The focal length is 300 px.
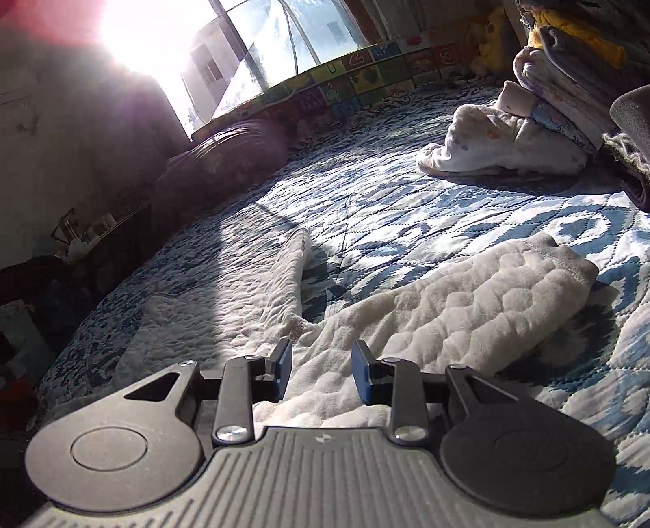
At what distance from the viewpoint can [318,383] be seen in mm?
192

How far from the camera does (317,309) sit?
0.285 meters

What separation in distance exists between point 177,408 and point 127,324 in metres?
0.571

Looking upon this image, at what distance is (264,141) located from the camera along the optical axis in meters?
1.272

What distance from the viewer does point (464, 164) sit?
360 mm

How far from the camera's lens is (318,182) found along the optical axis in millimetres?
743

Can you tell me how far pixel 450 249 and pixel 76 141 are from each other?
275.2 centimetres

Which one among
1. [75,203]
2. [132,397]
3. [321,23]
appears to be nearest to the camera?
[132,397]

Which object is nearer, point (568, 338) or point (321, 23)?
point (568, 338)

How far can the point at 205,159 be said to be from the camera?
1.213 meters

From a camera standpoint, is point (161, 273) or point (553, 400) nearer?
point (553, 400)

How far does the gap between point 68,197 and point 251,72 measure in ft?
5.006

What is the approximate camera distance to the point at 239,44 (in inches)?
55.86

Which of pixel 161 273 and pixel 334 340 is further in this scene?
pixel 161 273

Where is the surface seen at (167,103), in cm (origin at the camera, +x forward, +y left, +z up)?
(160.1, 101.9, 114.0)

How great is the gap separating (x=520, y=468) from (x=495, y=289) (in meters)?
0.155

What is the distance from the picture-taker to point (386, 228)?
1.184 ft

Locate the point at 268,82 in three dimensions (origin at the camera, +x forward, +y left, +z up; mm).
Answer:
(1515, 306, 1134)

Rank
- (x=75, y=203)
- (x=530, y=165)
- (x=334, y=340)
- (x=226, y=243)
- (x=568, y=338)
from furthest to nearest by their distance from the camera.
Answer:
(x=75, y=203) > (x=226, y=243) > (x=530, y=165) > (x=334, y=340) > (x=568, y=338)

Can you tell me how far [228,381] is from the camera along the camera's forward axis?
8.1 centimetres

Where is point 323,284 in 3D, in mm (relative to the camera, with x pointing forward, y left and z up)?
(318, -3, -11)

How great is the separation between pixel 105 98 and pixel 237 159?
5.030 ft

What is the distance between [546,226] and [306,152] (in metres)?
1.380
